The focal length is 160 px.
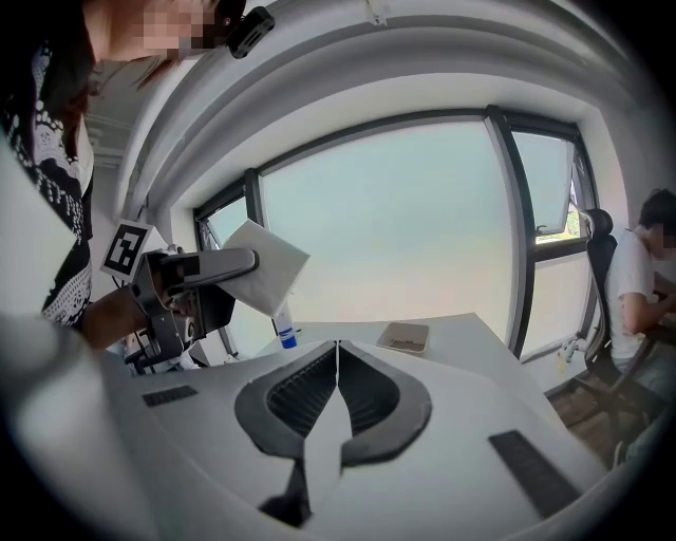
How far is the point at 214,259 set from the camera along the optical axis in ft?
0.467

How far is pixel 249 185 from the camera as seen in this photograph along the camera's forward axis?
96.3cm

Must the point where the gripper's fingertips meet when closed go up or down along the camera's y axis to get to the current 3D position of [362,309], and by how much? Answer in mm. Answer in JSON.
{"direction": "down", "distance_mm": 202}

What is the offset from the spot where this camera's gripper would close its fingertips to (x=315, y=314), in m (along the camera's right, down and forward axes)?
(-0.160, 0.270, 0.968)

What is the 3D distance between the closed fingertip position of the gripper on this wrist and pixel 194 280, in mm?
147

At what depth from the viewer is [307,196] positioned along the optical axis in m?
0.953

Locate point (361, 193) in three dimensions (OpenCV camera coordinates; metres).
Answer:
(0.127, -0.420, 0.855)

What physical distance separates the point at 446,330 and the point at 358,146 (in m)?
1.018

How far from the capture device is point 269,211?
3.469 feet

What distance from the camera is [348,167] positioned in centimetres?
85.2

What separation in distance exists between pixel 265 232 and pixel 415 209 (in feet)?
2.701

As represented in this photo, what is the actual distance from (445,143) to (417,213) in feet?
1.511

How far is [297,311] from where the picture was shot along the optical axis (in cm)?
111.8

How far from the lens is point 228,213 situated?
3.861 feet

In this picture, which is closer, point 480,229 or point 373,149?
point 480,229

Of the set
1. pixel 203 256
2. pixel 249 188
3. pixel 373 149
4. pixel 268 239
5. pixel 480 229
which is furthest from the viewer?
pixel 249 188

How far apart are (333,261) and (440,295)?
2.170 ft

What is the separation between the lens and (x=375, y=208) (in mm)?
846

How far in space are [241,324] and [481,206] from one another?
201.6 centimetres

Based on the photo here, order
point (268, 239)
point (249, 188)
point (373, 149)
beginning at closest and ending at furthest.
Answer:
point (268, 239)
point (373, 149)
point (249, 188)

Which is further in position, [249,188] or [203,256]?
[249,188]

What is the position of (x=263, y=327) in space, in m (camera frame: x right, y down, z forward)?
(-0.636, 0.497, 1.220)

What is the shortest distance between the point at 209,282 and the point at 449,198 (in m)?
1.000

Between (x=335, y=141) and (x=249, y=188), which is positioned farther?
(x=249, y=188)

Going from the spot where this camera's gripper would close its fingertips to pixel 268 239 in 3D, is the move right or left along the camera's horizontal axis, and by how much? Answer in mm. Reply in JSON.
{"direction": "left", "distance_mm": 80}

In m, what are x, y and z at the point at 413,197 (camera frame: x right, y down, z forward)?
(0.399, -0.381, 0.774)

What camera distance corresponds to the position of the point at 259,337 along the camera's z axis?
1278mm
